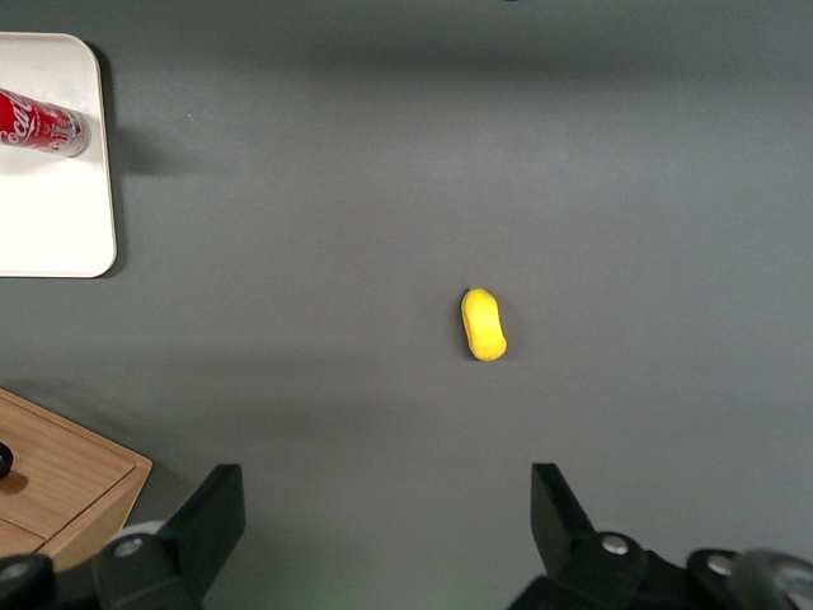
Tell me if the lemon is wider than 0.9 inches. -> yes
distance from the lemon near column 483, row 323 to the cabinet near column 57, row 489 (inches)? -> A string stretched from the lemon to the cabinet would measure 19.2 inches.
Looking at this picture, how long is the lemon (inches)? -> Measured along its longest side, the lemon is about 3.5 inches.
